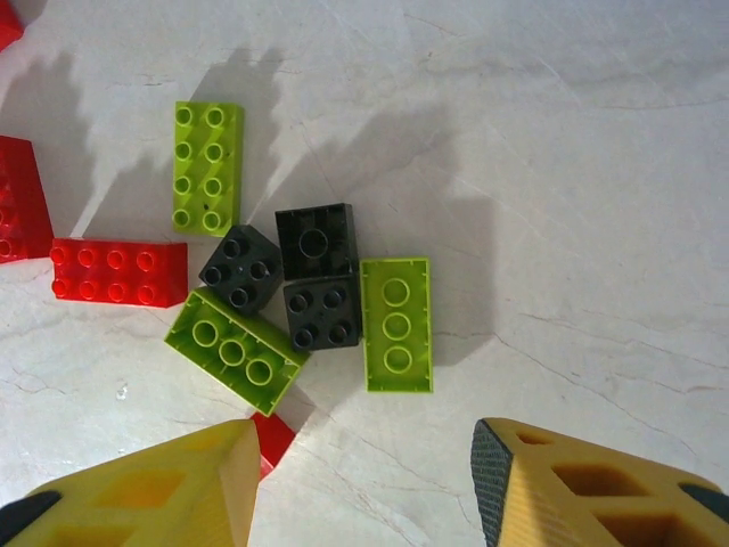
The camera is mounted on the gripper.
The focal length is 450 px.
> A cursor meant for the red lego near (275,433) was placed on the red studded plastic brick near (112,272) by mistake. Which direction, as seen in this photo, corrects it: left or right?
right
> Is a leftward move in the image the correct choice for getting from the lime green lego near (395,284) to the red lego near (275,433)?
yes
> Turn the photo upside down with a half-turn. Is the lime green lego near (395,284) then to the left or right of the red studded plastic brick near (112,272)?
left
